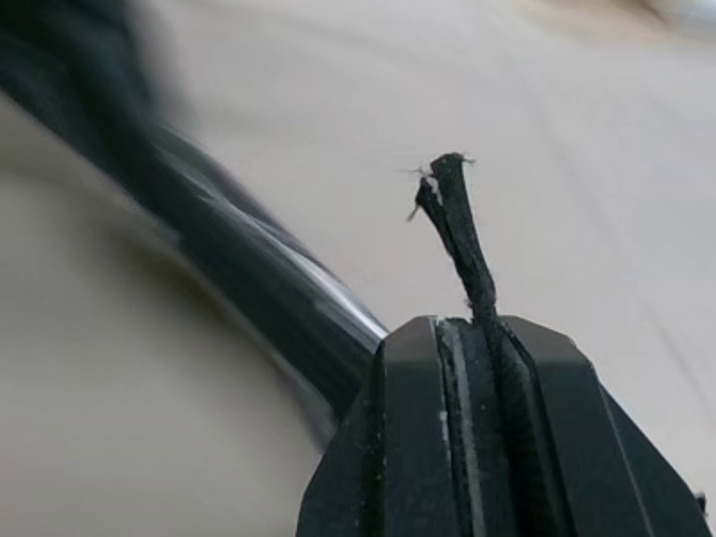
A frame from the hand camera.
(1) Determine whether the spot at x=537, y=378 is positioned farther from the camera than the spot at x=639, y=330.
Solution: No
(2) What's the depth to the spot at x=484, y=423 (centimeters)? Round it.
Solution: 7
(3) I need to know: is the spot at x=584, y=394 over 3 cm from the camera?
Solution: Yes
